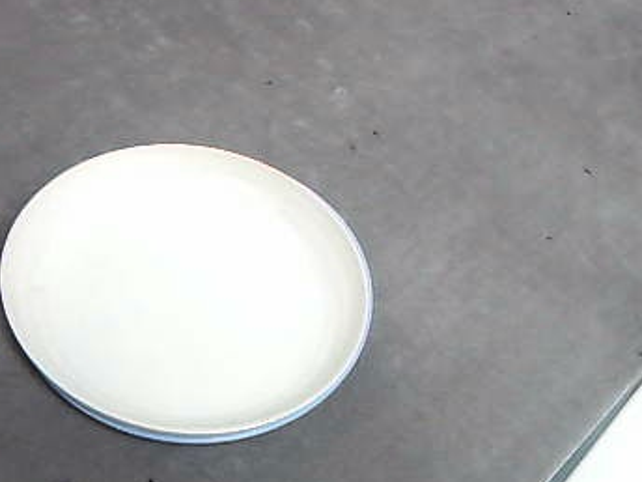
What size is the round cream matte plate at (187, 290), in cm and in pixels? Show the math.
Real size: about 20.9 cm
Edge pixels: (2, 293), (370, 293)
Size in pixels = 370 - 2 = 368 px
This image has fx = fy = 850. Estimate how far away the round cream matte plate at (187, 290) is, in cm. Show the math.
Distance from the camera = focal length * real size / size in pixels = 850 * 20.9 / 368 = 48.3 cm
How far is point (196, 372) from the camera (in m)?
0.487
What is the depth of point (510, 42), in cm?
71.6
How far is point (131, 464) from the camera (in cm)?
45.1
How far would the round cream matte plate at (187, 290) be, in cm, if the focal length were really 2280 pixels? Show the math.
Distance from the camera = focal length * real size / size in pixels = 2280 * 20.9 / 368 = 129.5 cm
